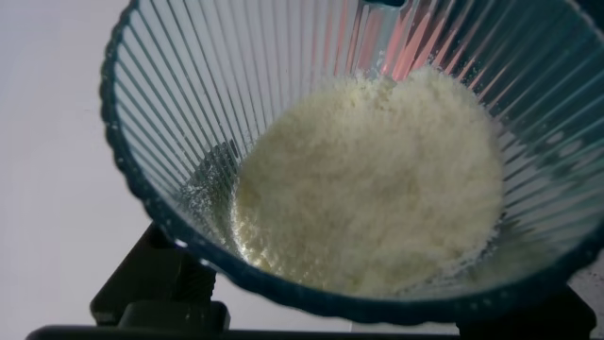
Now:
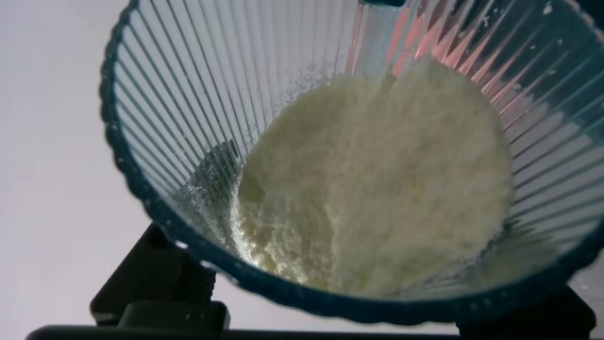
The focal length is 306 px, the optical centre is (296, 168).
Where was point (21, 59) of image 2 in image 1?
out of view
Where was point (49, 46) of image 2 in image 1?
out of view
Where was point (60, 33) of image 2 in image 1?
out of view
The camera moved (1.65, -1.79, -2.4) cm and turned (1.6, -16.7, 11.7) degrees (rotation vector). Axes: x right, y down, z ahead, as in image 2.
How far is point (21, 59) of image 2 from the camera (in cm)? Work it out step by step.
Match in image 1: out of view, so can't triangulate
Estimated depth ≈ 34.1 cm
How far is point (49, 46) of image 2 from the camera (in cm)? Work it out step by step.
Match in image 1: out of view, so can't triangulate
Estimated depth ≈ 33.8 cm
